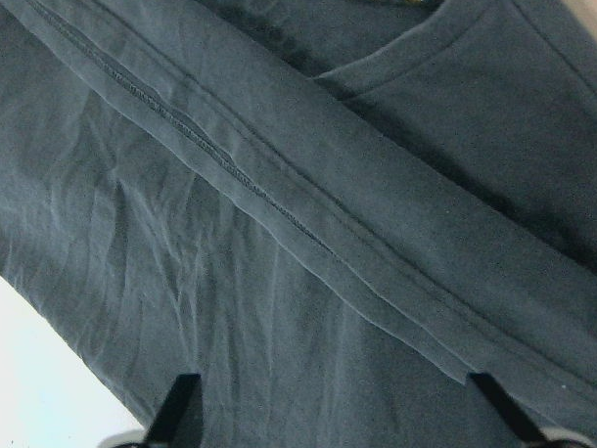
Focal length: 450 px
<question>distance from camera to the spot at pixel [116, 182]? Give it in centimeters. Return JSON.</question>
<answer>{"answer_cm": 29.7}</answer>
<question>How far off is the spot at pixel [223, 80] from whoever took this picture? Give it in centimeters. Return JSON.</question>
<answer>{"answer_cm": 24.3}</answer>
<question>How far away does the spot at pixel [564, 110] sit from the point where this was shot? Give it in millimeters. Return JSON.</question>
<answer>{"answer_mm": 180}</answer>
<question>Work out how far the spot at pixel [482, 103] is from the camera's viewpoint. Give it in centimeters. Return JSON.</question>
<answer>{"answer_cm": 19.2}</answer>
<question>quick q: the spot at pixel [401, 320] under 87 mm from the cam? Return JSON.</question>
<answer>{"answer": false}</answer>
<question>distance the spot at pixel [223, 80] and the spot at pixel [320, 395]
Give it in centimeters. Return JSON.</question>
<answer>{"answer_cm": 18.2}</answer>
